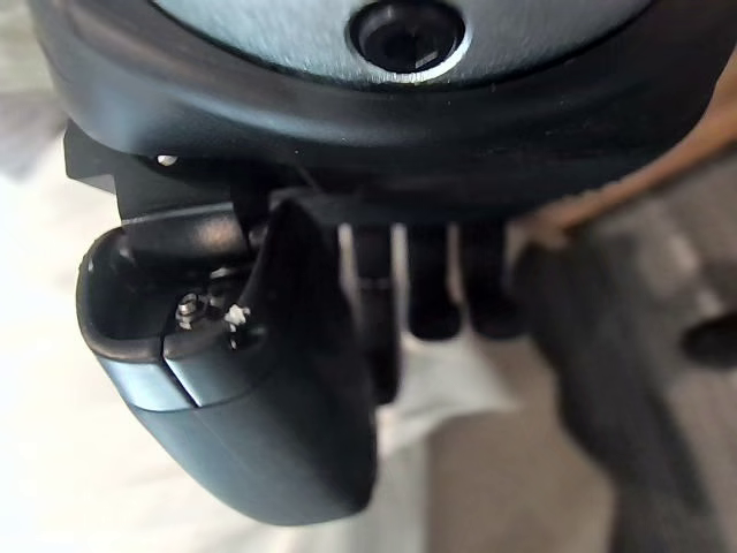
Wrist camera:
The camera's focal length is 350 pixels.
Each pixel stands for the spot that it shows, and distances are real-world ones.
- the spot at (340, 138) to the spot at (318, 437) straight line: 5.3 cm
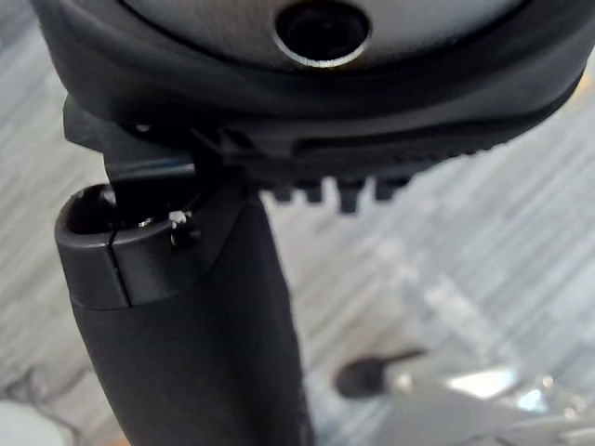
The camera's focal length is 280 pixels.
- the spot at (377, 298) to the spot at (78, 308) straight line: 60.9 cm
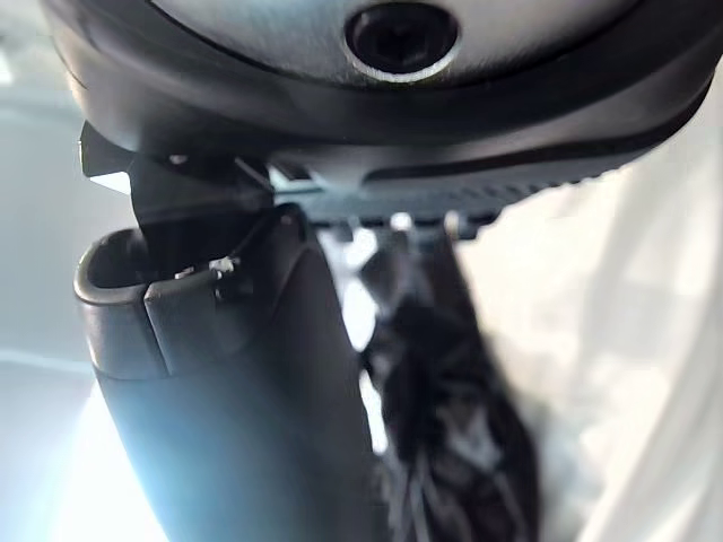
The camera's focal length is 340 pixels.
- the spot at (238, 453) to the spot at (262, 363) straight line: 1.9 cm
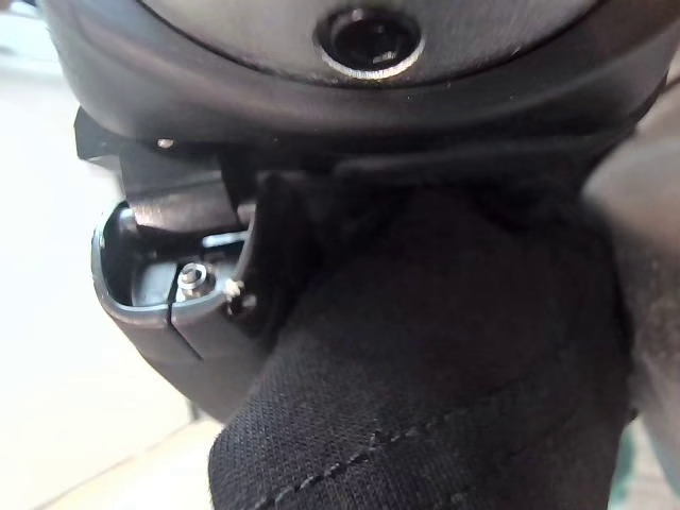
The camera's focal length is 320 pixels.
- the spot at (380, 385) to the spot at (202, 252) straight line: 4.7 cm
